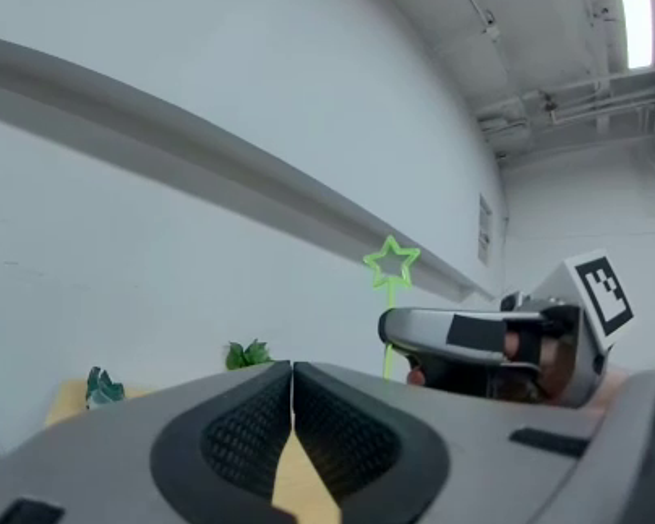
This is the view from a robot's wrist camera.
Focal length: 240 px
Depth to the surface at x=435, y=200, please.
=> 1.345 m from the camera.
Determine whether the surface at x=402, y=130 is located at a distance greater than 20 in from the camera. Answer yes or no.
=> Yes.
